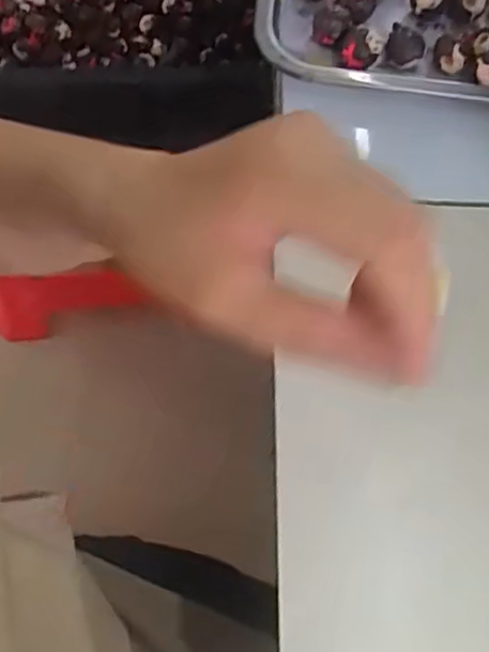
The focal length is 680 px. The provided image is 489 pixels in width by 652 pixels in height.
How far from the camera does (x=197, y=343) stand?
97.4 centimetres

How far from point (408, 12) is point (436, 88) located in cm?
7.8

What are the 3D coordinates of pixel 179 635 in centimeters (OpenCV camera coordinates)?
(-3.8, 18.3, 43.4)

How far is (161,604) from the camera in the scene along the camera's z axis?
443 millimetres

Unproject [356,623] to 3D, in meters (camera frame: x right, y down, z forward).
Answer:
(0.052, 0.134, 0.325)

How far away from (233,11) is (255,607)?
24.69 inches

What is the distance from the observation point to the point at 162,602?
445 mm

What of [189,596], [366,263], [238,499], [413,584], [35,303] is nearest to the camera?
[366,263]

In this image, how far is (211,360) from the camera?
3.162 feet

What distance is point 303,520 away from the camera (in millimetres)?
333

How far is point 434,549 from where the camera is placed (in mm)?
326

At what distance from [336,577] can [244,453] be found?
1.992 feet

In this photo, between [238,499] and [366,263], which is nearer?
[366,263]

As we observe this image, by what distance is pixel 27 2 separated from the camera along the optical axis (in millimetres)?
718

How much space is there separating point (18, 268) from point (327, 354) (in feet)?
0.678

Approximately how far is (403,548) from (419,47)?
29.2 centimetres

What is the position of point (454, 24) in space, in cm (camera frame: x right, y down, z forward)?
(14.3, -20.5, 43.4)

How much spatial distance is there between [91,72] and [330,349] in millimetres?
607

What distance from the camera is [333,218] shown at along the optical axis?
0.176 m

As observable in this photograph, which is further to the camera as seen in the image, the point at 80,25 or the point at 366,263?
the point at 80,25

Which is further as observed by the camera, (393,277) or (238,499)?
(238,499)

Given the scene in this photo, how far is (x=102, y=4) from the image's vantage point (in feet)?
2.402

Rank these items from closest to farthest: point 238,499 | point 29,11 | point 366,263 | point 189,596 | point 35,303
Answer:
point 366,263
point 189,596
point 29,11
point 238,499
point 35,303
